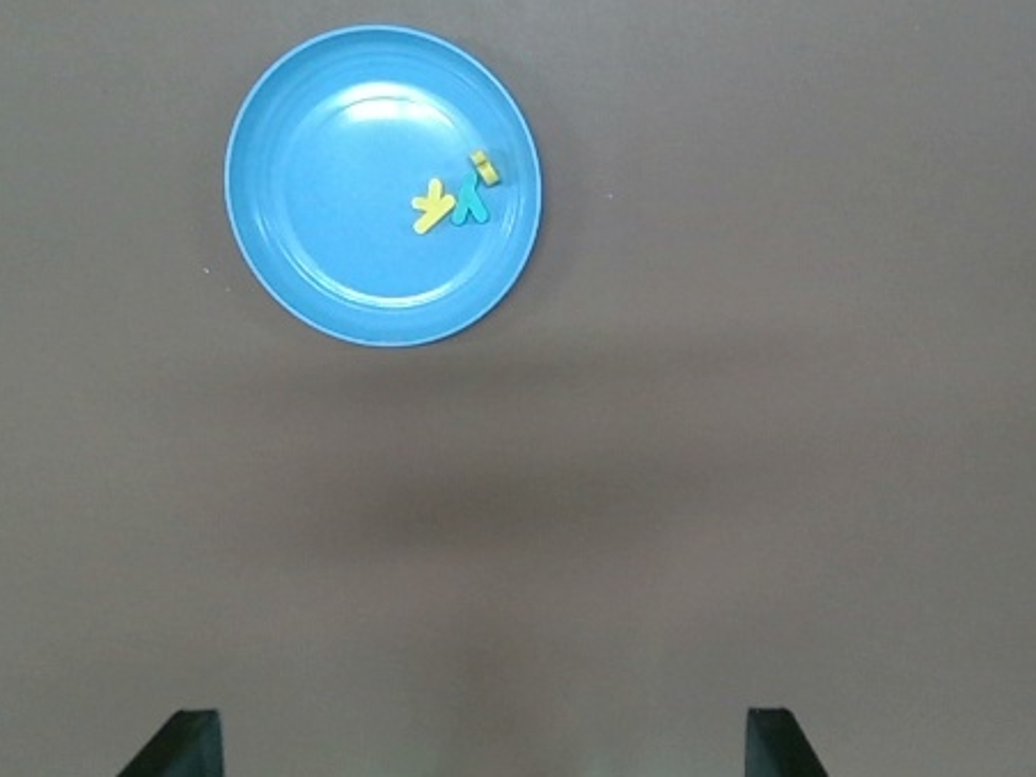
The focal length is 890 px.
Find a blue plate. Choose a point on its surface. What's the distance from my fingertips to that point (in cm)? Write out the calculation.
Where the fingertips would meet: pixel (487, 728), depth: about 16.4 cm
Blue plate: pixel (370, 113), depth: about 56.2 cm
Ahead = object depth - fingertip depth = 56.2 - 16.4 = 39.8 cm
Right of the fingertips: about -10.0 cm
Down from the fingertips: about -24.0 cm
Straight-line distance = sqrt(ahead^2 + right^2 + down^2) = sqrt(39.8^2 + (-10.0)^2 + (-24.0)^2) = 47.5 cm
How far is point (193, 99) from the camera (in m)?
0.562
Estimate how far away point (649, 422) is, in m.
0.631
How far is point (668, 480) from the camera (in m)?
0.643
